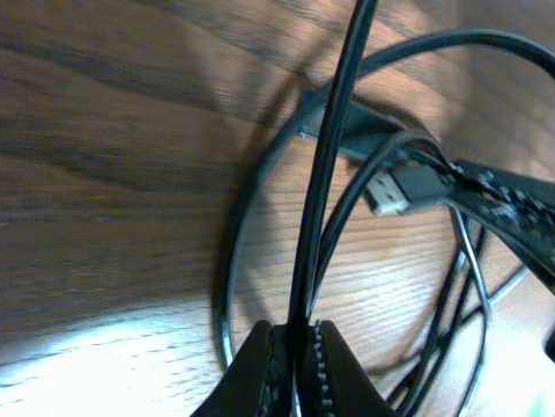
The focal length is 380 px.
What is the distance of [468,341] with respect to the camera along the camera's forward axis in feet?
0.754

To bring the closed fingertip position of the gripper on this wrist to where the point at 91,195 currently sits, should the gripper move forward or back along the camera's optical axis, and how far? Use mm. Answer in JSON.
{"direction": "back", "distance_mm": 17}

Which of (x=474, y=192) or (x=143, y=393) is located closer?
(x=143, y=393)

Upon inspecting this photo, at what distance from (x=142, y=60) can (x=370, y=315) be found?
0.125 m

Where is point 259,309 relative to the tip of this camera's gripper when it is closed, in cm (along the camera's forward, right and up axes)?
(2.0, -0.9, 0.3)

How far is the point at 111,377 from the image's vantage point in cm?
9.2

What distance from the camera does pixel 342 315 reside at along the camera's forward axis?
14.2 centimetres

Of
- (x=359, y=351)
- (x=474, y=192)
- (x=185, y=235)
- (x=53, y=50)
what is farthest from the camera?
(x=359, y=351)

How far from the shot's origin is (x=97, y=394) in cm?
9.1

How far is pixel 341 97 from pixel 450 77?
77 mm

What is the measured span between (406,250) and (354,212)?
4.2cm

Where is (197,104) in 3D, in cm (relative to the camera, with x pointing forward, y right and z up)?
(8.5, -1.8, 2.3)

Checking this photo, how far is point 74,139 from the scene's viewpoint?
0.240 ft

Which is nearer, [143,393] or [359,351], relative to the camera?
[143,393]

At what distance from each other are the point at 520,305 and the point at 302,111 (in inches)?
10.47

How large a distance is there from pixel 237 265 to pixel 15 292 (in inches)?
1.96

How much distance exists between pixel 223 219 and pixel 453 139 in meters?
0.107

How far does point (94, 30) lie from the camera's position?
70 mm

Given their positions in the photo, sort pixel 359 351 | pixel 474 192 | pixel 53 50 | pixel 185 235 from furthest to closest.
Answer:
pixel 359 351
pixel 474 192
pixel 185 235
pixel 53 50

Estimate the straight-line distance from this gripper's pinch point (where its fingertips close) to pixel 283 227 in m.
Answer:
0.032

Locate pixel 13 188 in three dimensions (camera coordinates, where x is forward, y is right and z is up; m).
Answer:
(0.070, -0.048, 0.004)

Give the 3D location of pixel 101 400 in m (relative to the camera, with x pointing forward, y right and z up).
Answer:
(0.092, -0.043, -0.046)

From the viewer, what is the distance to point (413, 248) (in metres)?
0.157

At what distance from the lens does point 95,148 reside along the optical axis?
7.6 centimetres

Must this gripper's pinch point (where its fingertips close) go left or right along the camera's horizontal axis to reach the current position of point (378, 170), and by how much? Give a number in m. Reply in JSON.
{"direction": "right", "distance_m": 0.028}

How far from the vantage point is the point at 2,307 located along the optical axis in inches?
2.93

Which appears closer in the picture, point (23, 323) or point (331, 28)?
point (23, 323)
